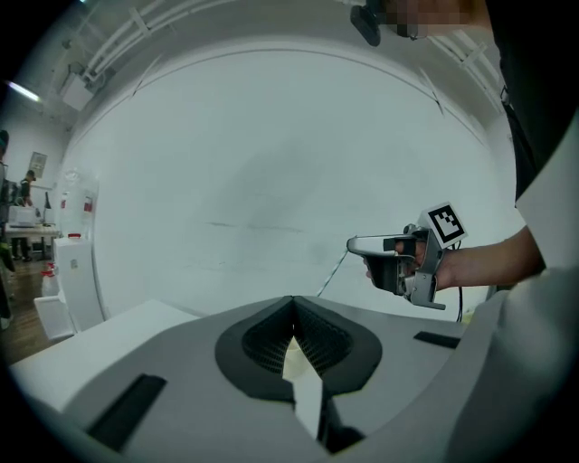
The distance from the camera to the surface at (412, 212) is 17.9 inches.
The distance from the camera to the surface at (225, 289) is 17.3 inches.
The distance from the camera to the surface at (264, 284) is 17.5 inches.
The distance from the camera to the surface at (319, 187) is 17.8 inches.
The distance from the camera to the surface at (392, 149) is 18.0 inches.
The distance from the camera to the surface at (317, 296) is 17.5 inches.
